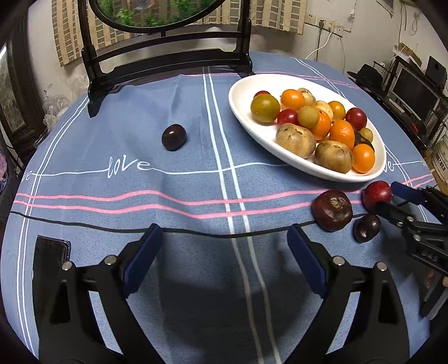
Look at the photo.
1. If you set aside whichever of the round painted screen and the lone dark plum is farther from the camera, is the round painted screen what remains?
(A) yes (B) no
(B)
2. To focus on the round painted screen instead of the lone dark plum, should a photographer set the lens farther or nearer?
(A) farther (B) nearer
(A)
